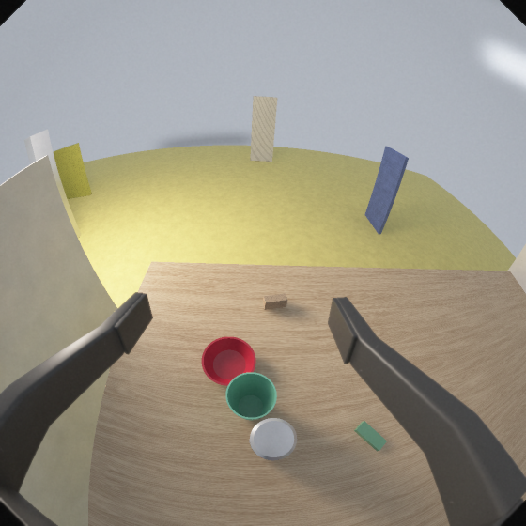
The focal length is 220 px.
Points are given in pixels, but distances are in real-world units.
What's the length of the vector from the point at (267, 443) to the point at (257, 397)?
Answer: 16 cm.
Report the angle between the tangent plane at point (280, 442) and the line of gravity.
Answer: 90 degrees.
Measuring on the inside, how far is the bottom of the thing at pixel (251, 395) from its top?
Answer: 9 cm.
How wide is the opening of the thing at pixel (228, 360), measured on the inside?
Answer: 9 cm.
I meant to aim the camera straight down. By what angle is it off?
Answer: 47 degrees.
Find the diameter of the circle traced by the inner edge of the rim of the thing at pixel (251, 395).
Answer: 6 cm.
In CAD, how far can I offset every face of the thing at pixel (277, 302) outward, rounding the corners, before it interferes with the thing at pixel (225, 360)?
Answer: 10 cm.
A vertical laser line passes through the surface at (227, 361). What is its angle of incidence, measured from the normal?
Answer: 0 degrees.
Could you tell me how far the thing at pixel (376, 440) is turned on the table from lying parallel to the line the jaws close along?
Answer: 52 degrees.
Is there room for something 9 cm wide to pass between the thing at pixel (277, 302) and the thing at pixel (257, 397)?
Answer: Yep.
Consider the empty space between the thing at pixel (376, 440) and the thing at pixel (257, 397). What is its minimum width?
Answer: 17 cm.
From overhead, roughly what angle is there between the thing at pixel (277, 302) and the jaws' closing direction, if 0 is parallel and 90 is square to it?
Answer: 12 degrees.
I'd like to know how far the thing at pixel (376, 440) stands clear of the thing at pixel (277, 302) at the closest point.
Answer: 30 cm.
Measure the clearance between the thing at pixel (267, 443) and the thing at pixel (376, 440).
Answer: 13 cm.
